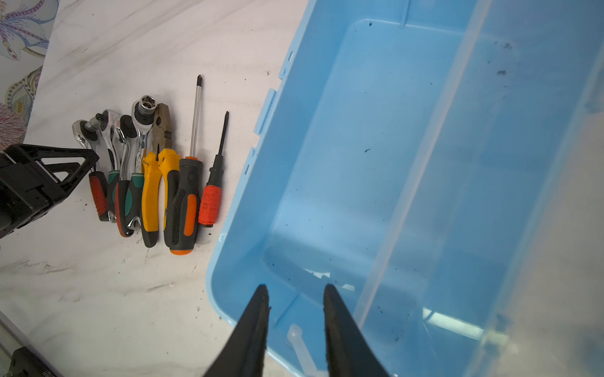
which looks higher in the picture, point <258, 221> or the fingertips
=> point <258, 221>
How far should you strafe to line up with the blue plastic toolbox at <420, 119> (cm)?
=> 10.9 to the right
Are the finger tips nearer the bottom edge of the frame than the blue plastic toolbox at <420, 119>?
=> yes
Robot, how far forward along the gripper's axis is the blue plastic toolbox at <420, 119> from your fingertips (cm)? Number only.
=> 11.7
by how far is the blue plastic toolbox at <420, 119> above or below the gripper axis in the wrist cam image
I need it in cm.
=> 4.9 up
